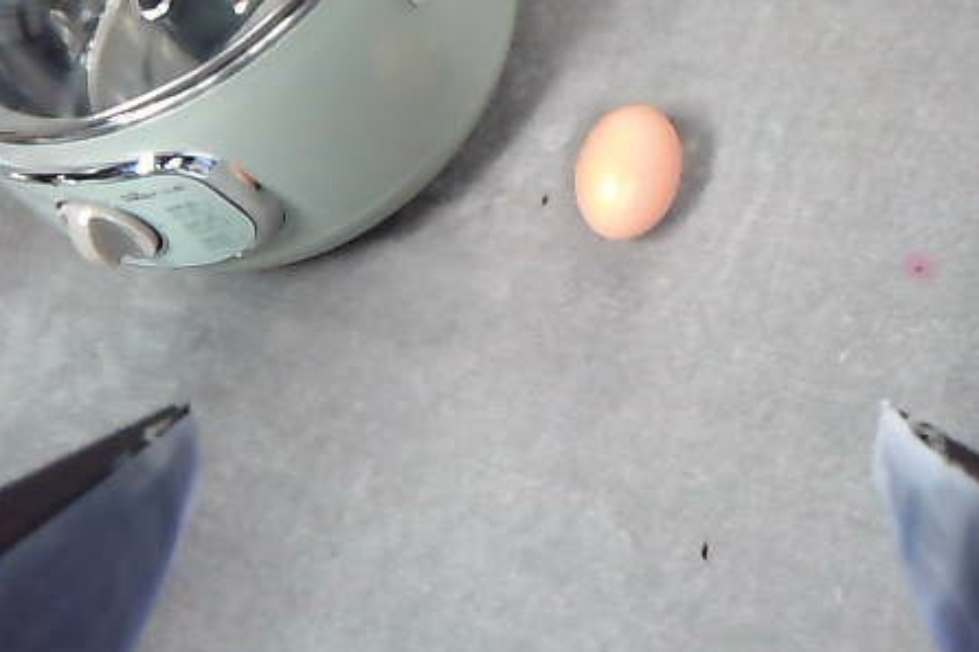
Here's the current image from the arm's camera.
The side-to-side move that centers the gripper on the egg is 3 cm to the right.
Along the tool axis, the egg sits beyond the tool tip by 27 cm.
